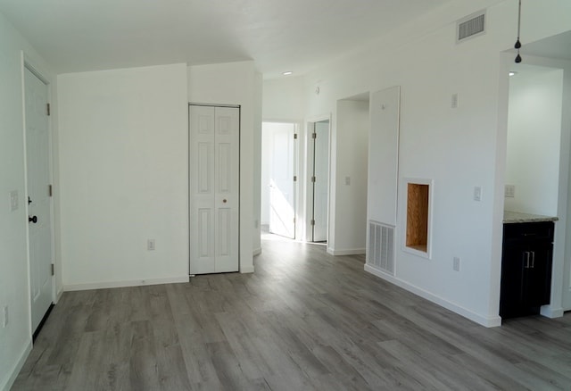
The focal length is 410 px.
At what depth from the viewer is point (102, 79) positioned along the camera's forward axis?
4375mm

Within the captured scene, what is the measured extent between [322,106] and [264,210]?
143 inches

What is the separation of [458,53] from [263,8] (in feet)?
6.02

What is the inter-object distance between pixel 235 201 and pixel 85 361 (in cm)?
267

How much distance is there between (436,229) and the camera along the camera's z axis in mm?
4102

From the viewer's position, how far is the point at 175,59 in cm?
439

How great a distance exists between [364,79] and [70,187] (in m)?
3.72

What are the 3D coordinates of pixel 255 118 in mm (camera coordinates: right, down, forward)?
(-440, -1136, 6066)

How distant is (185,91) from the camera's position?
4.65 metres

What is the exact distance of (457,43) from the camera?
378cm

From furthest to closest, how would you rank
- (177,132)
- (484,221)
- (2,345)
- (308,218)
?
(308,218)
(177,132)
(484,221)
(2,345)

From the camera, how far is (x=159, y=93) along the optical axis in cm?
458

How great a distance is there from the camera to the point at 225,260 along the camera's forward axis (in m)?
5.19

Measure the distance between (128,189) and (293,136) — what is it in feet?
11.8

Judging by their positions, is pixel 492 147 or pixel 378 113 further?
pixel 378 113

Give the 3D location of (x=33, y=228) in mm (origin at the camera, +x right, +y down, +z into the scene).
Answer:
(-2033, 263, 3324)

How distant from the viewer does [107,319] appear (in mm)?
3613

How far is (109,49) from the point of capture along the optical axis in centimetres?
362

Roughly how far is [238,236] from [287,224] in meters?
2.73

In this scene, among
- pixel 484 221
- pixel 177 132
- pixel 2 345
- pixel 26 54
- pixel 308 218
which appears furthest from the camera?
pixel 308 218

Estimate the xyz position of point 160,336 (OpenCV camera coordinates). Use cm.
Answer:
(-99, 112, 327)

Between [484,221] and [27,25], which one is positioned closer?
[27,25]

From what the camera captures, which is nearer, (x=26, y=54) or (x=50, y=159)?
(x=26, y=54)
